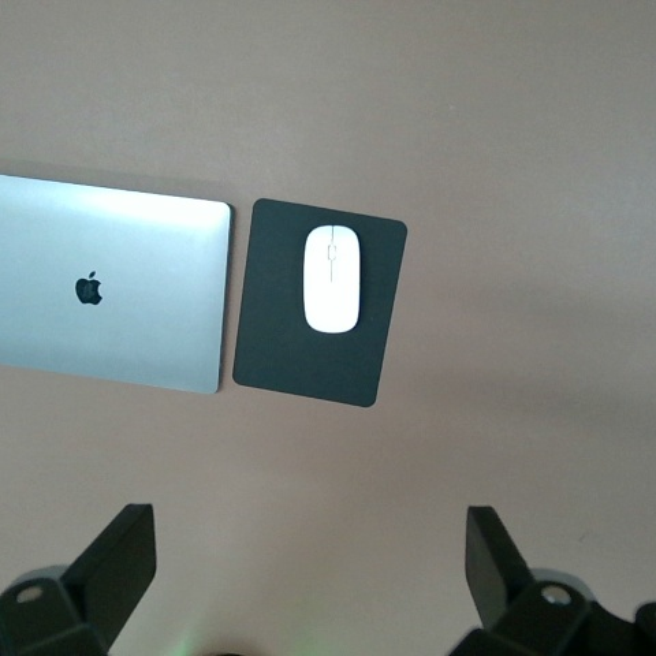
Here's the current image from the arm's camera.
1. Range to the mouse seen at column 331, row 267? Roughly is fine.
54 cm
2. Find the distance between the laptop seen at column 85, row 280 and the camera. Roughly is fine.
58 cm
3. Can you measure the laptop seen at column 85, row 280 to the mouse seen at column 331, row 267? Roughly is fine.
27 cm
